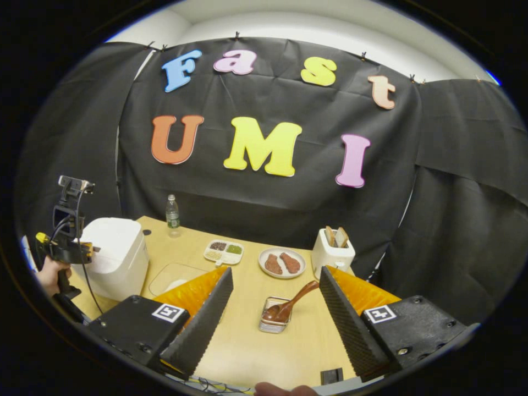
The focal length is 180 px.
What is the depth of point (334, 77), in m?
0.729
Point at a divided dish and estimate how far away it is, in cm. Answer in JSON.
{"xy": [223, 251], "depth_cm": 72.2}
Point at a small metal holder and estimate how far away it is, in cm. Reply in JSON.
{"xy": [275, 326], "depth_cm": 33.6}
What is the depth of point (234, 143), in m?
0.827
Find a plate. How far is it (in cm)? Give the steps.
Pixel: (281, 263)
Edge pixels: (258, 263), (306, 263)
Size in the image = 306 - 258 = 48 px
Real size ≈ 19.8 cm
Depth = focal length · real size / size in the image = 180 · 19.8 / 48 = 74.2 cm
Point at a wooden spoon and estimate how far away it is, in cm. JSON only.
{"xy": [290, 305], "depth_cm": 34.5}
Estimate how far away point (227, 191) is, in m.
0.880
